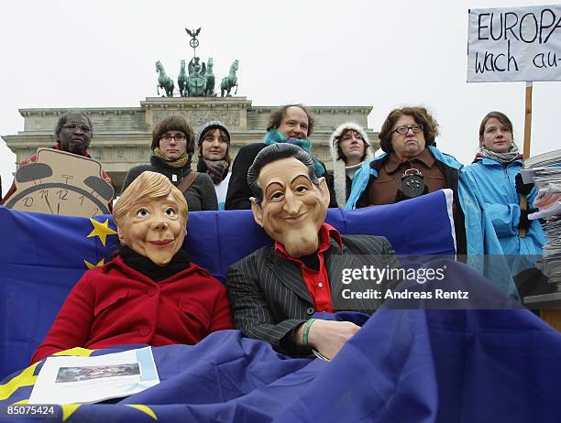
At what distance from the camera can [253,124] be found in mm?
28078

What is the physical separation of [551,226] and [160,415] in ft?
6.90

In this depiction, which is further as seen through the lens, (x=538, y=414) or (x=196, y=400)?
(x=196, y=400)

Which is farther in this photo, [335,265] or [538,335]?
[335,265]

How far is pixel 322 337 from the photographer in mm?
2135

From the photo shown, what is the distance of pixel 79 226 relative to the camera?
313cm

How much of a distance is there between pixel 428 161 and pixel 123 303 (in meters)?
2.07

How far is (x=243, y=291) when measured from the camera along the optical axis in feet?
8.60

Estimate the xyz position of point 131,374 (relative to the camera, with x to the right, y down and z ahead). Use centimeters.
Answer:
(-43, 47, 191)

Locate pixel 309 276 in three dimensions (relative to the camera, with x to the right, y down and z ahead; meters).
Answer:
(0.11, 0.25, 2.63)

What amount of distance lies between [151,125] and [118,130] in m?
1.33

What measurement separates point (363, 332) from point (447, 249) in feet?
6.77

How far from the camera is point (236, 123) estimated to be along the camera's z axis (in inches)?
1097

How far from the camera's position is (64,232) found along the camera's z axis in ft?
10.1

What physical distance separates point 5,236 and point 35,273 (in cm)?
21

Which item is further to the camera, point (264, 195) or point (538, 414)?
point (264, 195)

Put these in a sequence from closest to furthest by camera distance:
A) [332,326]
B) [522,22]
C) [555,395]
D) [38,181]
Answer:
[555,395] < [332,326] < [38,181] < [522,22]

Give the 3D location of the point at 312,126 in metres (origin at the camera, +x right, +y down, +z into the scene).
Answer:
(0.21, -0.57, 4.48)

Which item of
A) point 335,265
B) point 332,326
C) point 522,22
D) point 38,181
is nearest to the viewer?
point 332,326

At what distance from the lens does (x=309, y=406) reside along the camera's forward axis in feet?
4.06

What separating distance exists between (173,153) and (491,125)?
209 cm

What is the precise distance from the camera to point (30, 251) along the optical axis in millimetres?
3000

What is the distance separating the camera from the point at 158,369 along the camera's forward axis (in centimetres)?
200
